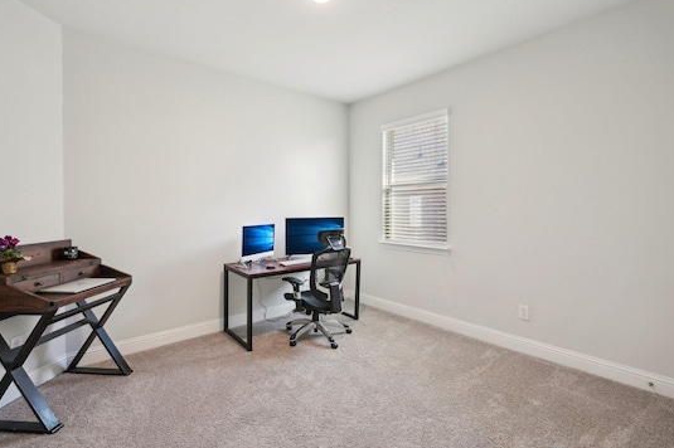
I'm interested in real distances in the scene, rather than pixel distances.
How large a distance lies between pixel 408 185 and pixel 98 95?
3.09 meters

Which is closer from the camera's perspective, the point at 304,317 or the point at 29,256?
the point at 29,256

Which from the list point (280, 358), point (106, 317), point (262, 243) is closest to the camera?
point (106, 317)

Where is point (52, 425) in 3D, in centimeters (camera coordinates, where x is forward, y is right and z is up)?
(180, -158, -112)

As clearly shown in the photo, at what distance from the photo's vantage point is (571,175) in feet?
8.84

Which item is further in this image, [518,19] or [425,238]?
[425,238]

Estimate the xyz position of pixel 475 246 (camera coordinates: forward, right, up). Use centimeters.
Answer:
(331, 131, -20)

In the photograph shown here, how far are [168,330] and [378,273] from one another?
2400 millimetres

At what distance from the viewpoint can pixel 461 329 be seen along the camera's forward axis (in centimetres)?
342

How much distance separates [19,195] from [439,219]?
351 centimetres

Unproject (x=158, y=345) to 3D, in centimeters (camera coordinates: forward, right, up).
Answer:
(291, -159, -107)

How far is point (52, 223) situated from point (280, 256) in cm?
212

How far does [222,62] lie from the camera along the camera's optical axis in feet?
10.0

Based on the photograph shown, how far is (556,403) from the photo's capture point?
2286mm

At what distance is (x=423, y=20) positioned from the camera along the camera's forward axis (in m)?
2.46

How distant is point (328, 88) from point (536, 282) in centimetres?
286

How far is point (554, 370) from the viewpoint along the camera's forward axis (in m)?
2.72

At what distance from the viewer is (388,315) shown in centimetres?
395

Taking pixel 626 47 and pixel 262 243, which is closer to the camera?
pixel 626 47

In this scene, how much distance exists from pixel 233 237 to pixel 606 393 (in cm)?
319

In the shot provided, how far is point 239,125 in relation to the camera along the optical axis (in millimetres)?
3403

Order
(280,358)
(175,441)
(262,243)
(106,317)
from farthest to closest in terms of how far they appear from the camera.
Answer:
(262,243) → (280,358) → (106,317) → (175,441)

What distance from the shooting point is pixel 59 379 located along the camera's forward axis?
2329 mm
